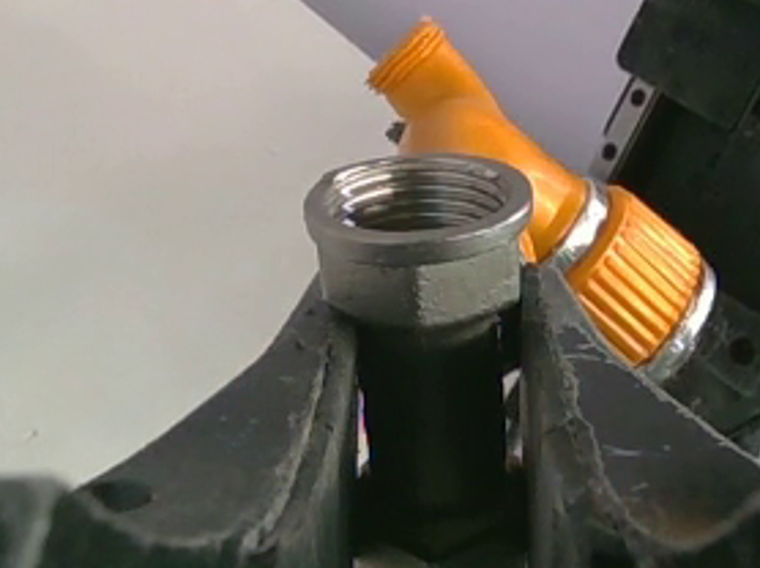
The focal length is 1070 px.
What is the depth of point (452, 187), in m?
0.129
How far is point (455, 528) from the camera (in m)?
0.122
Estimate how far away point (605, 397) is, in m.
0.096
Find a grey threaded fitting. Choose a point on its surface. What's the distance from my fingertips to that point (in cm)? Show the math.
Where the fingertips would meet: pixel (446, 293), depth ≈ 14.9 cm
Grey threaded fitting: pixel (419, 244), depth ≈ 11.4 cm
Forward = object depth - fingertip depth = 11.4 - 14.9 = -3.5 cm
Right of the fingertips ≈ -0.2 cm
Down from the fingertips ≈ -1.0 cm
Straight-line distance = √(forward² + right² + down²) = √((-3.5)² + (-0.2)² + (-1.0)²) = 3.6 cm
